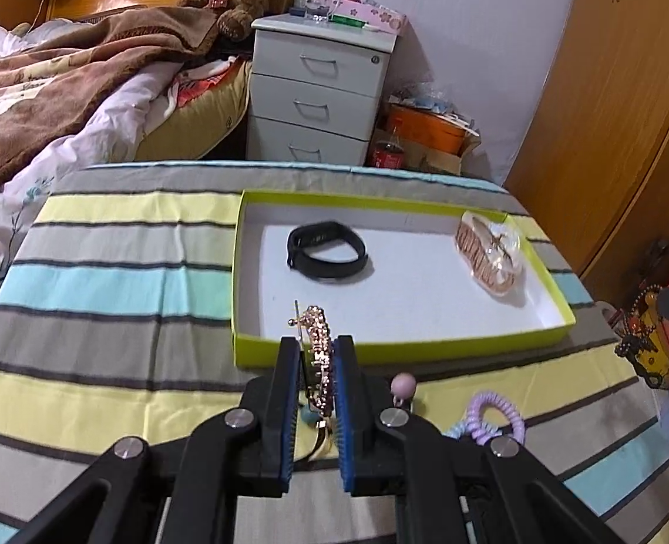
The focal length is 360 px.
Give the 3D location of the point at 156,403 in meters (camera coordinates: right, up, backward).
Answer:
(-0.104, -0.080, -0.186)

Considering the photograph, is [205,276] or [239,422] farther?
[205,276]

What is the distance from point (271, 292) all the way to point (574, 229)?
0.874m

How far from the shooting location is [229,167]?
1.220 ft

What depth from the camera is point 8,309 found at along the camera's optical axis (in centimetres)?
19.1

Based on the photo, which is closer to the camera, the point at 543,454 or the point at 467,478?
the point at 467,478

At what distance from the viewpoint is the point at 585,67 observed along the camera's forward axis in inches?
30.54

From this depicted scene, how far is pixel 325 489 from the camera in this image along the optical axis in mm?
175

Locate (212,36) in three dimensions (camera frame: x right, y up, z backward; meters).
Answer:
(-0.362, 0.708, -0.877)

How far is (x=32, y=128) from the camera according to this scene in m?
0.473

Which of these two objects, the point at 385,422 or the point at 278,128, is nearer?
the point at 385,422

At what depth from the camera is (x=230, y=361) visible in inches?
8.58

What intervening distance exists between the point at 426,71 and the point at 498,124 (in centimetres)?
37.2

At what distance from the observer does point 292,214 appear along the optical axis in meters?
0.315

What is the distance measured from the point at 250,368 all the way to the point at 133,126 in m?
0.571

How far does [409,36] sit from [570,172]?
782 mm

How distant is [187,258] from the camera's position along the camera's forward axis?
0.885 ft

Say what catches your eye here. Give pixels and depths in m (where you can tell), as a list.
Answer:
- black wristband (329, 252)
- bagged rose-gold bracelet (490, 254)
- purple coil band (493, 416)
- shallow green-rimmed tray (402, 352): 0.224 m
